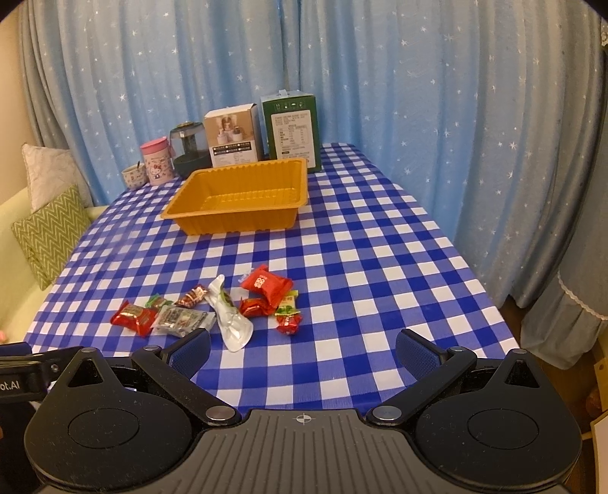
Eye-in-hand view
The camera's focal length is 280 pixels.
From the camera's viewpoint, is the surface at (145, 352) closer in than the surface at (400, 235)?
A. Yes B. No
Answer: A
farther from camera: the surface at (518, 266) or the surface at (106, 173)?
A. the surface at (518, 266) B. the surface at (106, 173)
Answer: B
Which is the more distant of the surface at (211, 118) and the surface at (260, 296)?
A. the surface at (260, 296) B. the surface at (211, 118)
Answer: B
Less than 40 cm from the camera: is that where the surface at (513, 267) is?
A. No B. Yes
Answer: A
How far do you reckon the surface at (106, 173) is from the surface at (400, 235)?
A. 210.5 cm B. 146.1 cm C. 101.4 cm D. 303.3 cm
Answer: B
Straight-line distance, the surface at (260, 296) to the surface at (518, 266)?
A. 41.8 cm B. 71.0 cm C. 24.7 cm D. 120.4 cm
Answer: D
What's the straight distance from the surface at (211, 118) over to the surface at (513, 267)?
A. 130.9 cm B. 89.8 cm
Answer: A
